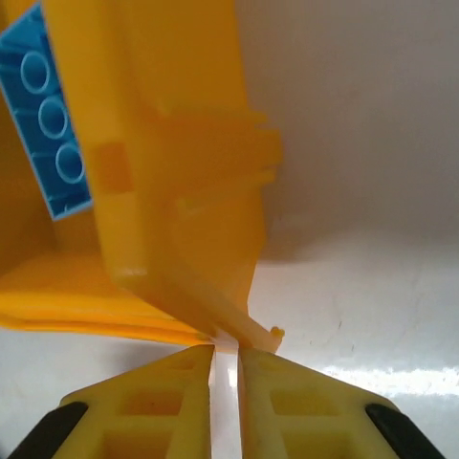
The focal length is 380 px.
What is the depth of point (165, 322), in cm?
10.4
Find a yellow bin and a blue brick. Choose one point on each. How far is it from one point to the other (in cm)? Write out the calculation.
Yellow bin: at (157, 263), depth ≈ 5.6 cm
Blue brick: at (20, 56), depth ≈ 12.9 cm
Gap in the image plane ≈ 8.9 cm
Depth gap = 12.9 − 5.6 = 7.3 cm
Straight-line distance = √(gap in the image plane² + depth gap²) = √(8.9² + 7.3²) = 11.5 cm
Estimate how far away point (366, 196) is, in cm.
11.1
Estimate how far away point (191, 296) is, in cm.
6.5
